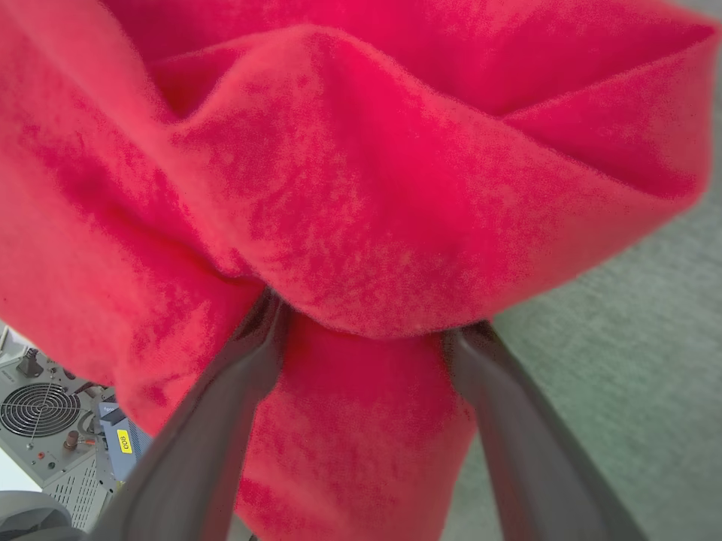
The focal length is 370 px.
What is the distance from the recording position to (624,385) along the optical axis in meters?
0.09

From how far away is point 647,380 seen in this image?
0.09 m

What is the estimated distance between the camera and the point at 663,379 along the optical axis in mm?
86

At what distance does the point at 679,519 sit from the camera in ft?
0.28

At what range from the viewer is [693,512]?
83 millimetres

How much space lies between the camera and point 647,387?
0.09 m

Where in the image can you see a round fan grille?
(38, 409)
